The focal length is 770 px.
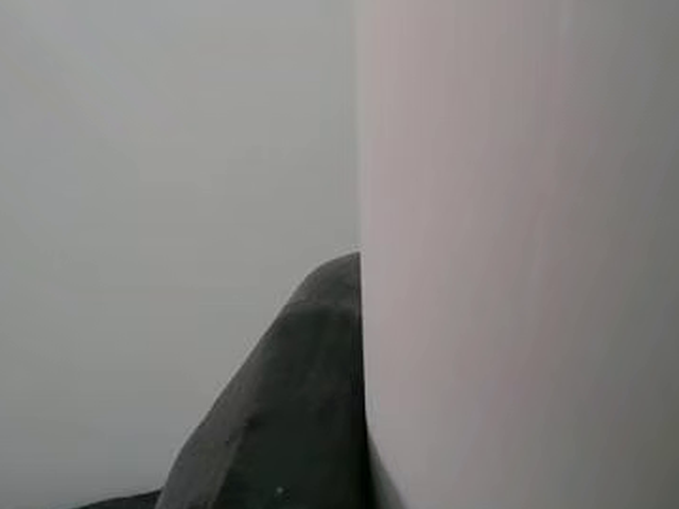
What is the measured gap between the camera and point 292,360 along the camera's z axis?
0.067m

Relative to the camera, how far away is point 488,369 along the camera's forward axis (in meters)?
0.054

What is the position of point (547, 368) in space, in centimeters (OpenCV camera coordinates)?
(1.4, 0.8, 5.3)

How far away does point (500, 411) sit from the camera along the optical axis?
0.179 feet

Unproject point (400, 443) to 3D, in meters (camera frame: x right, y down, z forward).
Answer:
(0.005, 0.015, 0.061)

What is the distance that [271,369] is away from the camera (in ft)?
0.219

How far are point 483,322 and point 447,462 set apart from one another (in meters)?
0.012

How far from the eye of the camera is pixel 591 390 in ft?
0.172

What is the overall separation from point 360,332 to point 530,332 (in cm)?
2.1

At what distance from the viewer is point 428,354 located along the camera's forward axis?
56 millimetres

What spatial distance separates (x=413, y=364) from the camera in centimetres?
5.7

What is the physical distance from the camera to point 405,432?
0.196ft

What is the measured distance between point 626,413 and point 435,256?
0.017m

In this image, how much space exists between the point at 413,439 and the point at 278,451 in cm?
1.0

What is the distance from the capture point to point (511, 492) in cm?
5.6

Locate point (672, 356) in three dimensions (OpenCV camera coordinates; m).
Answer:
(0.023, 0.007, 0.052)
